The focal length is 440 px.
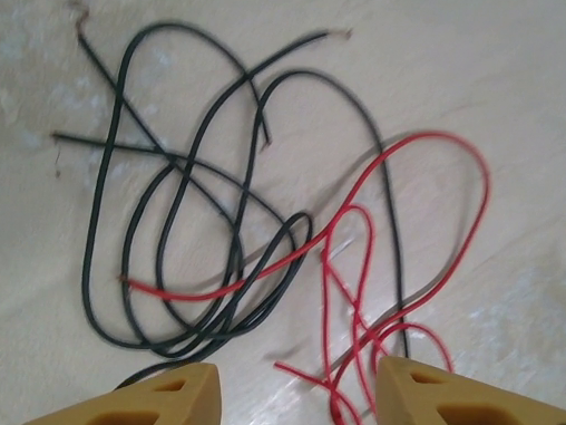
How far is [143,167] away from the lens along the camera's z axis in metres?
0.205

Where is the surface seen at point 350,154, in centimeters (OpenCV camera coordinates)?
(3.7, -3.2, 23.8)

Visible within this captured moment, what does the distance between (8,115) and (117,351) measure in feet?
0.376

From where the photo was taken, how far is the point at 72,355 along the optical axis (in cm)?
19.2

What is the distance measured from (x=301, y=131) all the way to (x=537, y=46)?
0.593 ft

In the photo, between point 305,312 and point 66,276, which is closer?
point 66,276

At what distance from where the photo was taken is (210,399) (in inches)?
3.36

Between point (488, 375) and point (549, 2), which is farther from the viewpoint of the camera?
point (549, 2)

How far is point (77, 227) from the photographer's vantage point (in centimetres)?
19.6

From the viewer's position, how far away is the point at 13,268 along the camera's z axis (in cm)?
18.7

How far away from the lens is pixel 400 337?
0.241 m

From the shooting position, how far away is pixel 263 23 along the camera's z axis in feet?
0.745

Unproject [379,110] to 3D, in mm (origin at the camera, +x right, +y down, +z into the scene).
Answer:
(55, -57, 245)

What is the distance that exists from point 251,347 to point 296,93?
5.24 inches

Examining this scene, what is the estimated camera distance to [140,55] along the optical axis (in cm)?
20.8

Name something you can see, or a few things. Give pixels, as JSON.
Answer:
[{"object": "cables", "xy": [217, 293]}]

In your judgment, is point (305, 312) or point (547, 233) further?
point (547, 233)

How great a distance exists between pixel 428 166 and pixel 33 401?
9.09 inches
